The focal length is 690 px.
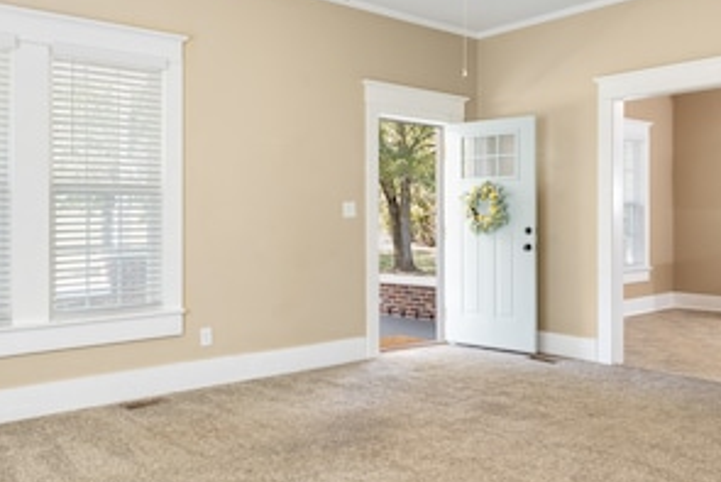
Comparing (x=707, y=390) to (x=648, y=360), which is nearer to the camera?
(x=707, y=390)

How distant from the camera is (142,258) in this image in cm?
447

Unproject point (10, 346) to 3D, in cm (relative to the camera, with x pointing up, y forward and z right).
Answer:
(-60, 396, -199)

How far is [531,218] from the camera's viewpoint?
18.8ft

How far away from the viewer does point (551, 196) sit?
19.3ft

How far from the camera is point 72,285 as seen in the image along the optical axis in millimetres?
4191

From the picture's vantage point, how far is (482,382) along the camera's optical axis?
4892 mm

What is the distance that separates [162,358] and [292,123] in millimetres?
1916

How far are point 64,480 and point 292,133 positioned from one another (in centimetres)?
286

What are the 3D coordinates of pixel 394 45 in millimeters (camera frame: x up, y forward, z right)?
(1668, 5773, 297)

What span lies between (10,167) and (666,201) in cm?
765

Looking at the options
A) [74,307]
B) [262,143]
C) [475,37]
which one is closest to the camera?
[74,307]

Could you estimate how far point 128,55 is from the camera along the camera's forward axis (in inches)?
170

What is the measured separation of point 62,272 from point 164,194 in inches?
31.3

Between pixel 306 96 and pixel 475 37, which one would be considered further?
pixel 475 37

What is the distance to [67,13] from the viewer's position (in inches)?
162

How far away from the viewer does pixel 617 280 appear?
5505mm

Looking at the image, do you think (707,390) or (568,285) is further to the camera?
(568,285)

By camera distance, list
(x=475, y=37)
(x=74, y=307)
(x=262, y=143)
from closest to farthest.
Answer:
1. (x=74, y=307)
2. (x=262, y=143)
3. (x=475, y=37)

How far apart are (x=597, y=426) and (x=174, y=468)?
89.8 inches

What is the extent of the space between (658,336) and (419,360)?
2801 mm

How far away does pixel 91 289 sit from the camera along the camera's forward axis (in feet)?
14.0

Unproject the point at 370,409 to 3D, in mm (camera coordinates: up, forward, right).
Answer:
(-1025, 4219, 64)
